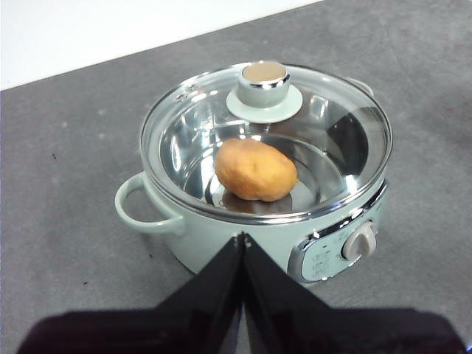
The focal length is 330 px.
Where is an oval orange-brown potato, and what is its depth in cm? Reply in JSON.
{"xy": [251, 169], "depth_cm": 34.0}
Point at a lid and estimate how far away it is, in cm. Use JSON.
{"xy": [320, 117], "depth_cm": 39.0}
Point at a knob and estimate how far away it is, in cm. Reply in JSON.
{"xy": [361, 243], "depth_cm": 29.0}
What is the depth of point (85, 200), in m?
0.466
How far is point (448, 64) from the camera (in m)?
0.665
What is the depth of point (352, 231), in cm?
27.7
